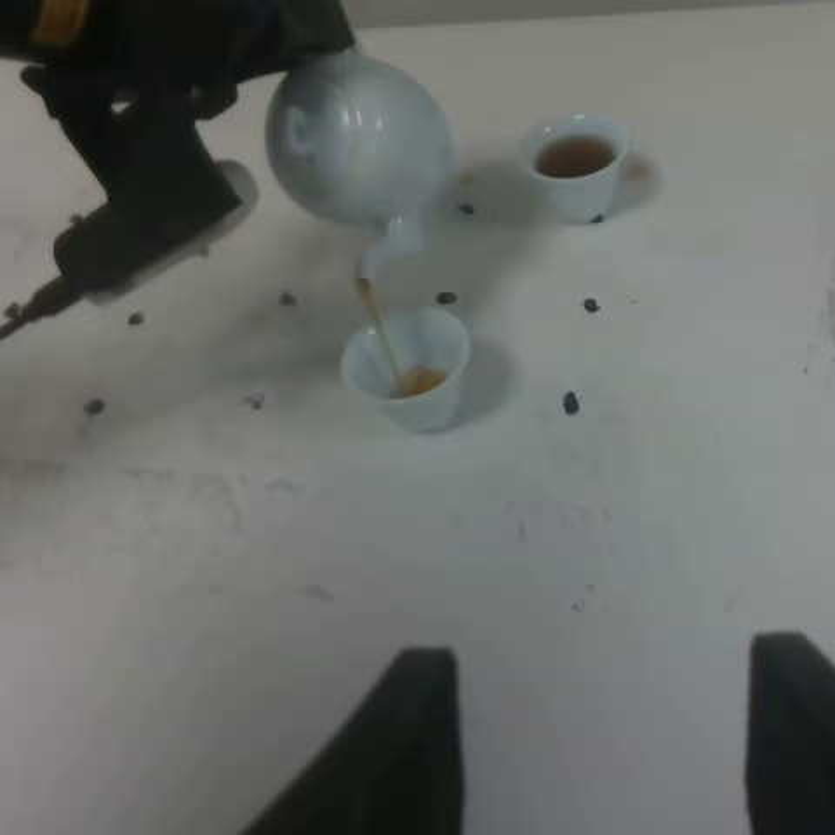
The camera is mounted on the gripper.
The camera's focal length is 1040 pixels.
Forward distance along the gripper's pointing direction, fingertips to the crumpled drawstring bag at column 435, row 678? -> no crumpled drawstring bag in view
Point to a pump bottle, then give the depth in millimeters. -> not in view
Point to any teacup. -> column 409, row 360
